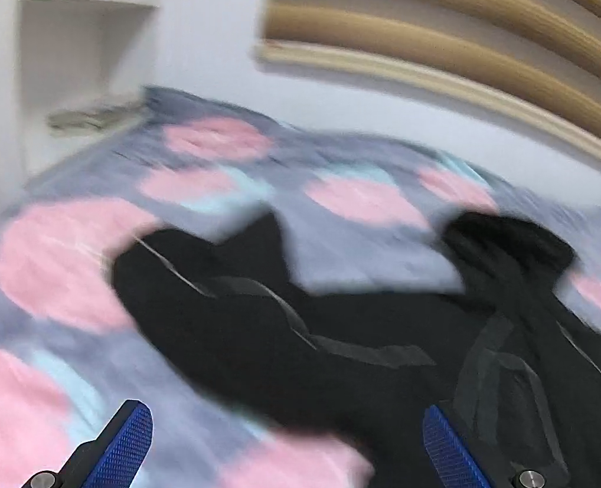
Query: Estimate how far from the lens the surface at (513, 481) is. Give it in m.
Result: That's 0.059 m.
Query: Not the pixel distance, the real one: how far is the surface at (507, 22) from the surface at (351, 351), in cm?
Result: It's about 97.4 cm.
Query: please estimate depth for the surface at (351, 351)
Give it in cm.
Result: That's 37.4 cm.
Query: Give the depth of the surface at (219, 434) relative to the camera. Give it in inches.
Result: The camera is 10.8 in from the surface at (219, 434).
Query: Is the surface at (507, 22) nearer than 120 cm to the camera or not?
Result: yes
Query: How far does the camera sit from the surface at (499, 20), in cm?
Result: Roughly 74.9 cm.
